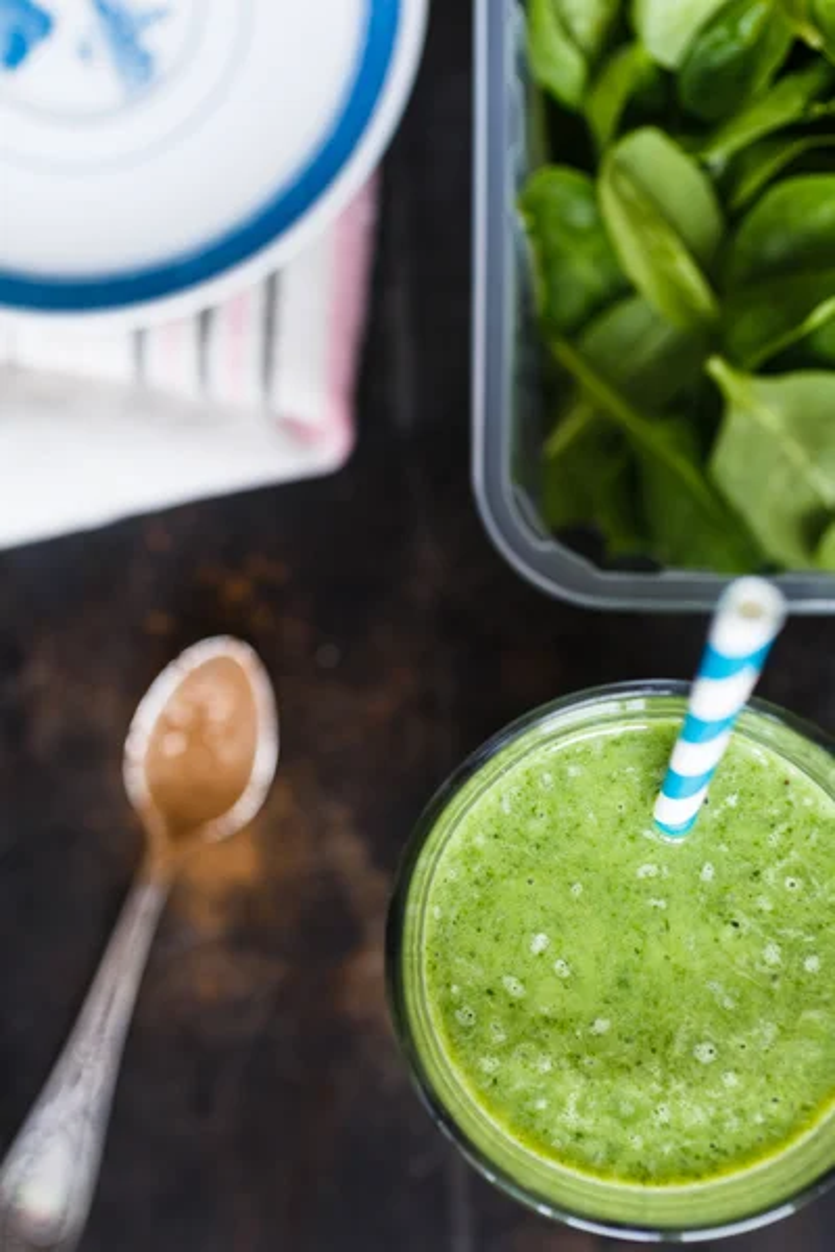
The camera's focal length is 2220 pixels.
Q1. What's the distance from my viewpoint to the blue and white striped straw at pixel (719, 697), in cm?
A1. The camera is 35.8 cm from the blue and white striped straw at pixel (719, 697).

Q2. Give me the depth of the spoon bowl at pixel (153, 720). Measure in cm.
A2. 47.1 cm from the camera.

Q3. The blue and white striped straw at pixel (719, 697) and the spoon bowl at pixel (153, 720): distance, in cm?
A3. Straight line: 15.4 cm.

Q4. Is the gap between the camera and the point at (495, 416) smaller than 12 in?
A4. No.

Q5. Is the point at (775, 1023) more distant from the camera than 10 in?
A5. Yes.

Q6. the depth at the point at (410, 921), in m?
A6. Approximately 0.424 m.

